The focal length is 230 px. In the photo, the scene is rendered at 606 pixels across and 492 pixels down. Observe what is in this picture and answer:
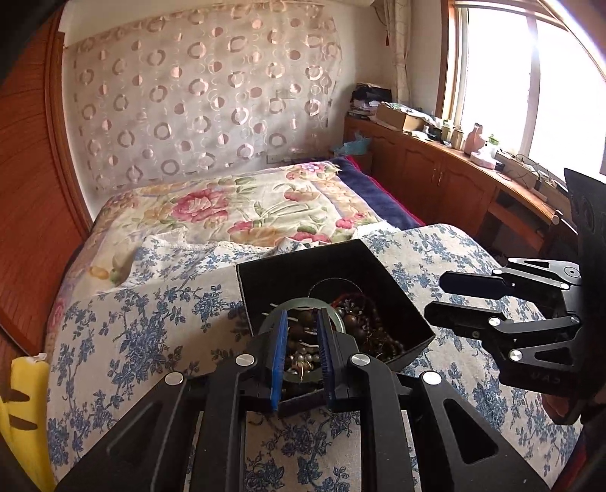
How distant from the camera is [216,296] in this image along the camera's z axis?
245 millimetres

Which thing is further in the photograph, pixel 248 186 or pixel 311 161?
pixel 311 161

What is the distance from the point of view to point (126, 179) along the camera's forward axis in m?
1.471

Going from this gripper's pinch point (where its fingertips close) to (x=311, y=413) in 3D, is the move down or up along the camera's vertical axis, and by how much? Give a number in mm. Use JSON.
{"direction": "down", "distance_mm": 91}

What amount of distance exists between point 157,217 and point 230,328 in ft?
3.051

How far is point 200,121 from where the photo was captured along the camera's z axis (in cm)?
147.8

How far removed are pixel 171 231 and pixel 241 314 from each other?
0.739m

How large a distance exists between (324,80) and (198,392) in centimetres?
218.7

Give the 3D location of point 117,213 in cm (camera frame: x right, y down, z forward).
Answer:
(-88.8, -21.4, 84.6)

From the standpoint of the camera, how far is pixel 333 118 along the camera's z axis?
1850 mm

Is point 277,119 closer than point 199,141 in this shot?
No

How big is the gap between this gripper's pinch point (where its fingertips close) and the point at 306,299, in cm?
6.2

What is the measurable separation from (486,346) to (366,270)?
5.76 inches

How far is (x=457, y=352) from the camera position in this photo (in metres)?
0.193

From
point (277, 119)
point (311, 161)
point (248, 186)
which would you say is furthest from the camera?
point (311, 161)

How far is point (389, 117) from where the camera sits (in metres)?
1.445

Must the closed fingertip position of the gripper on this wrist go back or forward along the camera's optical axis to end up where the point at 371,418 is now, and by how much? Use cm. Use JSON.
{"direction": "back", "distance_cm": 7.9}

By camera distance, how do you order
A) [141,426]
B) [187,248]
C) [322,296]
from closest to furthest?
[141,426] < [322,296] < [187,248]

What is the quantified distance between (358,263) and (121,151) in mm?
2051

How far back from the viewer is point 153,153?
146.3 cm

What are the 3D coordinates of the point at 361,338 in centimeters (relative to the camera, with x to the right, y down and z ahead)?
(5.0, 6.9, 18.7)

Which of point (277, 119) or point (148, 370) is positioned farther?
point (277, 119)

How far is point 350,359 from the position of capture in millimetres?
77

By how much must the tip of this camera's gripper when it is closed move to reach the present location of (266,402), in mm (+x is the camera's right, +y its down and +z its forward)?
(-12, 13, -65)

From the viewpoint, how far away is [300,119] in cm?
175.8

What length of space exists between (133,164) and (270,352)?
2086 millimetres

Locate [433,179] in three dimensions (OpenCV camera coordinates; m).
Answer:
(0.839, -0.501, 1.264)
